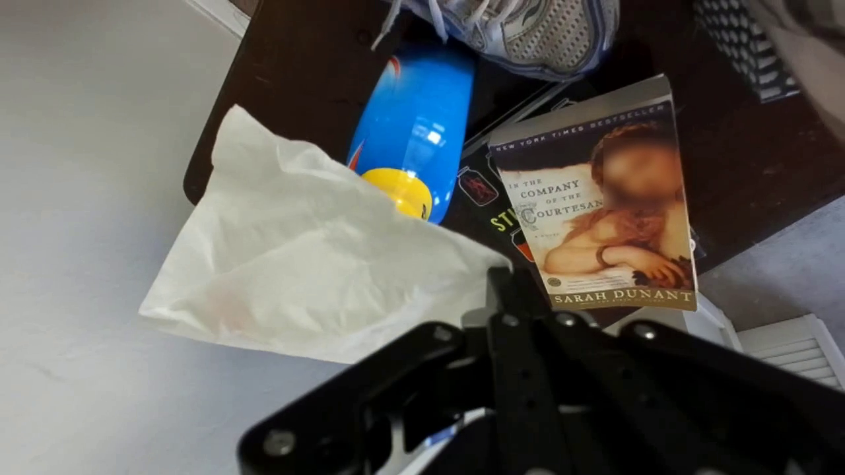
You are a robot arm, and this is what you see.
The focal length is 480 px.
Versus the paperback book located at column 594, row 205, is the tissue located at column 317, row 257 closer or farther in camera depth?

Closer

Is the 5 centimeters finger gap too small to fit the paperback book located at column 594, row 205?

Yes

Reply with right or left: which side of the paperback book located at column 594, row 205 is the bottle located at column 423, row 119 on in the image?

Left

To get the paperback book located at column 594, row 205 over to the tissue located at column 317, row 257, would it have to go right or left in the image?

Left

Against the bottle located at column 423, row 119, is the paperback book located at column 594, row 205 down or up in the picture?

Down

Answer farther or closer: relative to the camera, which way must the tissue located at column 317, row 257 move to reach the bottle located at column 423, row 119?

Farther

